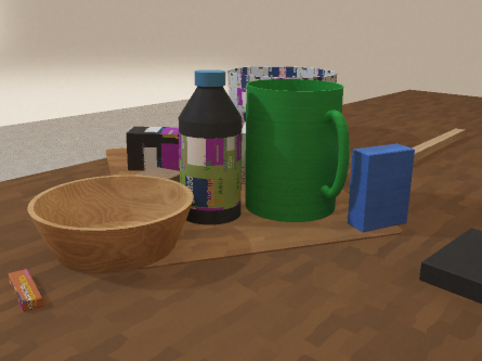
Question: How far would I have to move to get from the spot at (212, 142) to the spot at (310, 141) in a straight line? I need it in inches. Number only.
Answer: 4

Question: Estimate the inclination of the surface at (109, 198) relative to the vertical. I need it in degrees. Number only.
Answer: 21

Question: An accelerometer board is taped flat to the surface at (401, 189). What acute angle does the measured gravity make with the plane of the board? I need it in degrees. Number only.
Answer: 0

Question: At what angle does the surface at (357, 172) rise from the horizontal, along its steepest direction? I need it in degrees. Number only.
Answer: 90

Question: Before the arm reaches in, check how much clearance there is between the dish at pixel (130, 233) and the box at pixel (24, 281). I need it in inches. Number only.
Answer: 1

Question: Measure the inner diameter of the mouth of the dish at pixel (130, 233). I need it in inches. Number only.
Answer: 5

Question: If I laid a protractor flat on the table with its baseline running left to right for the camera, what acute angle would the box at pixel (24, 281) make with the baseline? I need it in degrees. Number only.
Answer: 57

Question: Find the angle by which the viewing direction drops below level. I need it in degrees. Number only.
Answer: 18

